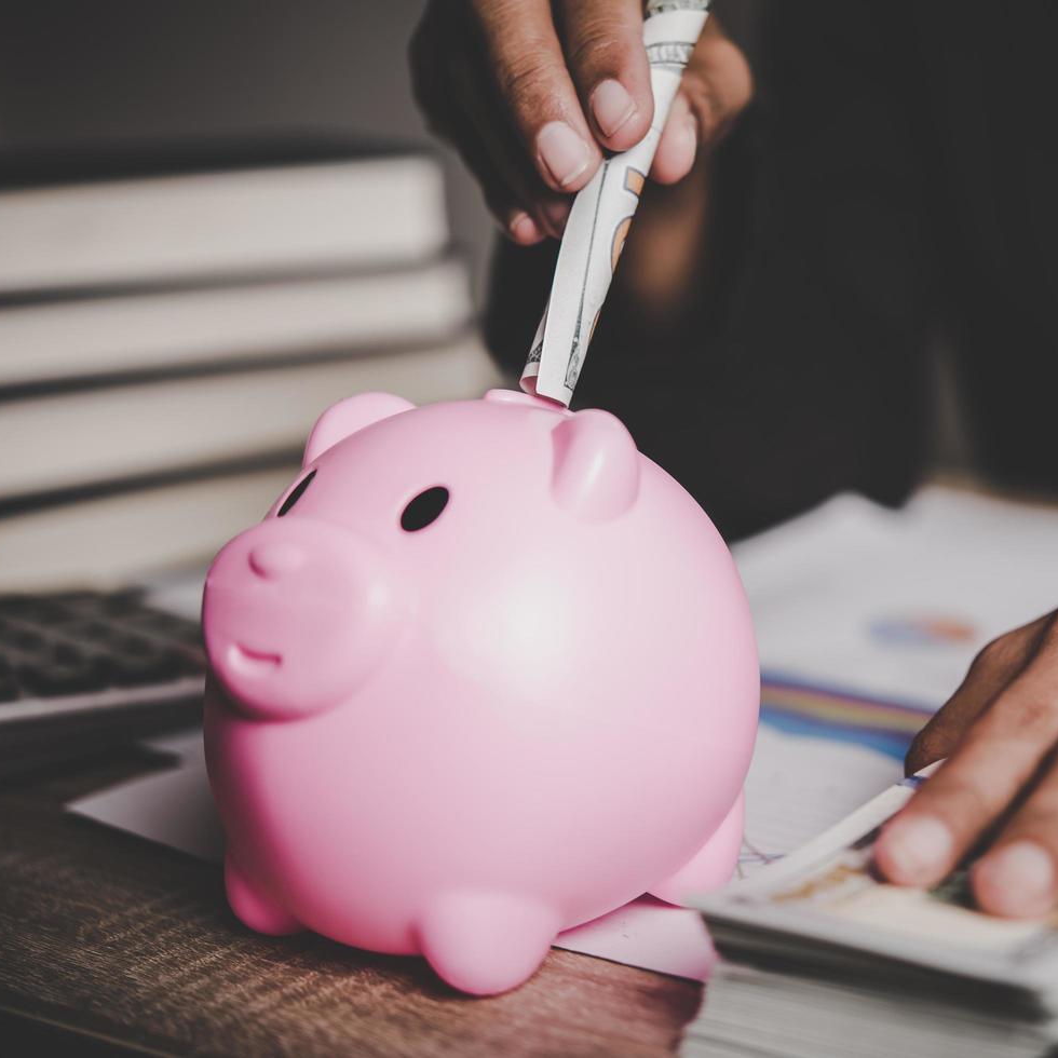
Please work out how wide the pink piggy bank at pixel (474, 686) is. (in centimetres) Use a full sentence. From the image, the width of the pink piggy bank at pixel (474, 686) is estimated at 13.0 cm.
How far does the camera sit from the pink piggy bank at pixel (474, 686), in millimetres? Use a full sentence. Looking through the camera, the pink piggy bank at pixel (474, 686) is about 465 mm away.
